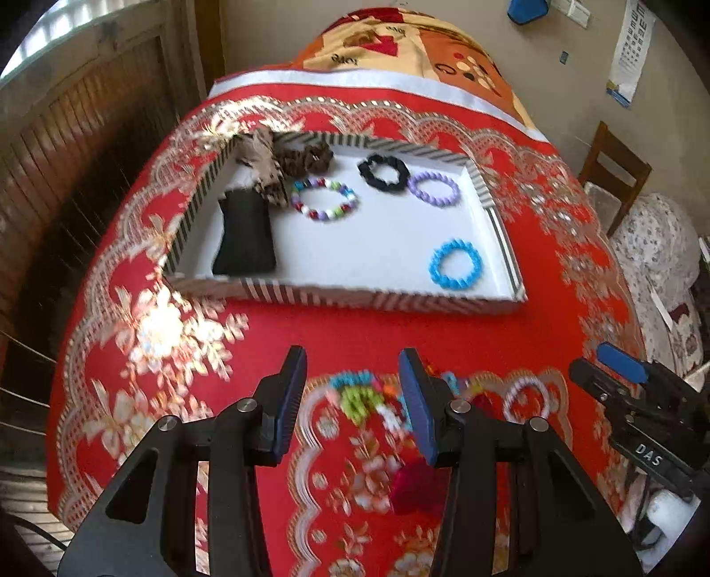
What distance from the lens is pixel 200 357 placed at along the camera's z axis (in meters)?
0.20

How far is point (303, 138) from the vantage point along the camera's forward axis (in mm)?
311

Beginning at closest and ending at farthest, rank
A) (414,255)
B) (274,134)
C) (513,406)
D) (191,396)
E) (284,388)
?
1. (284,388)
2. (191,396)
3. (513,406)
4. (414,255)
5. (274,134)

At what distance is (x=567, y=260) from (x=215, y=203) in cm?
47.3

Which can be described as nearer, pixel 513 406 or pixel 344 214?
pixel 513 406

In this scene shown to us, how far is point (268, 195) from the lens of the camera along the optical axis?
0.26 m

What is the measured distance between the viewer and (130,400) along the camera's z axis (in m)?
0.17

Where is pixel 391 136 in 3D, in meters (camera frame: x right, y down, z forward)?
(0.061, -0.237, 0.370)

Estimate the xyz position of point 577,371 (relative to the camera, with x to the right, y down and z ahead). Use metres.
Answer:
(0.155, 0.055, 0.134)

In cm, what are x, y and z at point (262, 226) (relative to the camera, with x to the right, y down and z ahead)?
(-8.0, -5.9, 23.4)

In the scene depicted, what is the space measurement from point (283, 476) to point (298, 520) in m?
0.04

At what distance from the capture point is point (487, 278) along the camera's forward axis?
0.872ft

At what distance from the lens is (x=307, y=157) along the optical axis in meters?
0.29

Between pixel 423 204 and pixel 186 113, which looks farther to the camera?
pixel 186 113

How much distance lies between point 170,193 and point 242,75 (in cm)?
29.0

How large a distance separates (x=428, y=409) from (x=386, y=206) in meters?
0.26

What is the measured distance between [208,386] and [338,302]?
129 mm

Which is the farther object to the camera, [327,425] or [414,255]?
[414,255]

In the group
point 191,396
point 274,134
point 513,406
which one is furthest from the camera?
point 274,134

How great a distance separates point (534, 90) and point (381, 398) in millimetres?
962

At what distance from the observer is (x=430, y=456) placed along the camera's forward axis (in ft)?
0.22

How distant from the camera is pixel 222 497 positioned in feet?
0.14

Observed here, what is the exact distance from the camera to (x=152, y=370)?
187mm
